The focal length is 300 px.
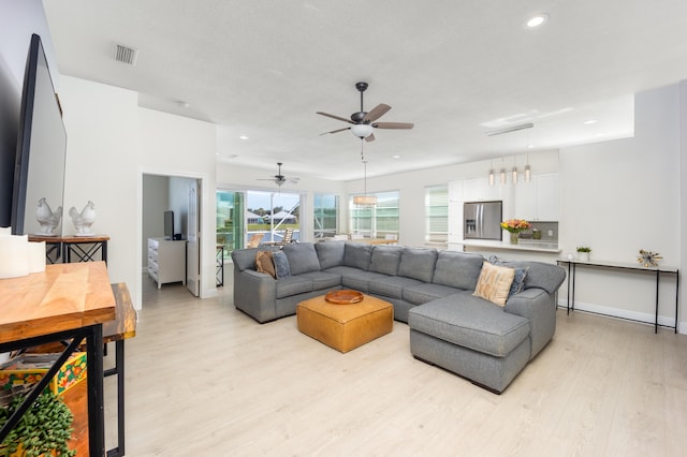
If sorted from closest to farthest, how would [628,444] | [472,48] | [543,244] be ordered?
1. [628,444]
2. [472,48]
3. [543,244]

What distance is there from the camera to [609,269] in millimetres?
4074

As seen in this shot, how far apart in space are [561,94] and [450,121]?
1385 mm

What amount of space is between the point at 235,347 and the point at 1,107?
8.30 feet

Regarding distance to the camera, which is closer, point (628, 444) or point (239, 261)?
point (628, 444)

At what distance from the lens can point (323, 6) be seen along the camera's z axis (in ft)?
7.02

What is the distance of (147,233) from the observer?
24.7 ft

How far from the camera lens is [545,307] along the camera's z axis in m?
2.87

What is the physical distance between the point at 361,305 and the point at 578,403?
1.95 meters

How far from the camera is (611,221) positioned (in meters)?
4.07

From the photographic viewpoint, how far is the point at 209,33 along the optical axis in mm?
2463

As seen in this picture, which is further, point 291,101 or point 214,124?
point 214,124

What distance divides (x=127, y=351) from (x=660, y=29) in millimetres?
5474

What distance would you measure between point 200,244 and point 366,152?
3796mm

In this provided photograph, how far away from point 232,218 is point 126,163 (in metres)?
4.67

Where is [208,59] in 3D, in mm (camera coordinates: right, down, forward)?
(-1301, -1632, 2852)

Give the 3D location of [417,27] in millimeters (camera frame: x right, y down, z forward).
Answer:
(587, -1607, 2357)

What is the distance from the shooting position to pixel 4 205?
1.29 m

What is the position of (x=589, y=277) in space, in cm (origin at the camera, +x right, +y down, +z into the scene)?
(353, 70, 423)

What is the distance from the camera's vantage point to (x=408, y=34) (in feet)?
8.05

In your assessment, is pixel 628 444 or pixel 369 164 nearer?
pixel 628 444

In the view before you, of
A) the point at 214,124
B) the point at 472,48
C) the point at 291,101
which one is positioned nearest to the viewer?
the point at 472,48

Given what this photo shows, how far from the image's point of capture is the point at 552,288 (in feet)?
9.66
